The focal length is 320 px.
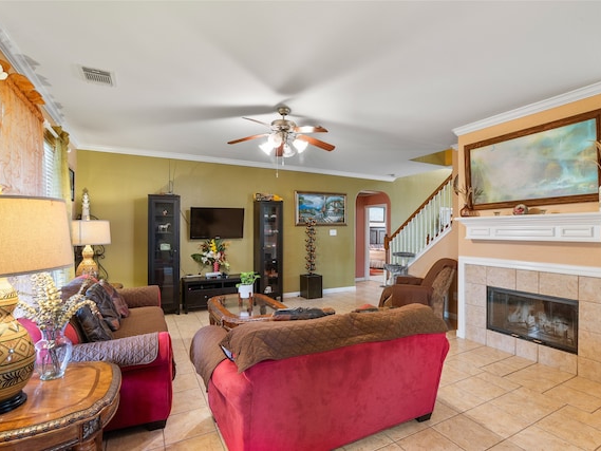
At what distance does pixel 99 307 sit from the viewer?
269cm

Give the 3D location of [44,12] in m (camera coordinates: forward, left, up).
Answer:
(1.93, 1.54, 1.29)

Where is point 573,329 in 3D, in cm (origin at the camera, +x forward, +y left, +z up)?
(307, -270, -103)

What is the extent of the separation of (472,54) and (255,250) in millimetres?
4638

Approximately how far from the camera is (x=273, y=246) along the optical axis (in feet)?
20.0

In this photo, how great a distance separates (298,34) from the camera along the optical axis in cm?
210

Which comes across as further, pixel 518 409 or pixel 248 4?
pixel 518 409

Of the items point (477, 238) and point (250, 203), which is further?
point (250, 203)

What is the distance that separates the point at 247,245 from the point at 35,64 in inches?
158

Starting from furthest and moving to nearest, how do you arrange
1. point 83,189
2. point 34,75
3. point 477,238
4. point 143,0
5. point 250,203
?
point 250,203 > point 83,189 > point 477,238 > point 34,75 > point 143,0

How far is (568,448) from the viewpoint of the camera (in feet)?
6.63

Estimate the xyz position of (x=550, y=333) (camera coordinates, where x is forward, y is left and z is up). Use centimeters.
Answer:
(327, -263, -113)

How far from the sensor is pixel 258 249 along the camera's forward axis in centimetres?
593

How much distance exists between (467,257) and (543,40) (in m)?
2.56

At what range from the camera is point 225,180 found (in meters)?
5.84

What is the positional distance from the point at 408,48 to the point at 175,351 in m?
3.73

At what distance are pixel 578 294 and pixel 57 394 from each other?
13.3 ft

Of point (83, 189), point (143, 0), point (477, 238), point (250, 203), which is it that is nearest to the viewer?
point (143, 0)

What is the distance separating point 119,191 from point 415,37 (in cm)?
475

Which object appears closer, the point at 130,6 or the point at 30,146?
the point at 130,6

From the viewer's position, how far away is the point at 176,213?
201 inches

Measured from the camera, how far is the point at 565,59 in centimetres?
239

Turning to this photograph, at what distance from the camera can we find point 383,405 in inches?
79.5
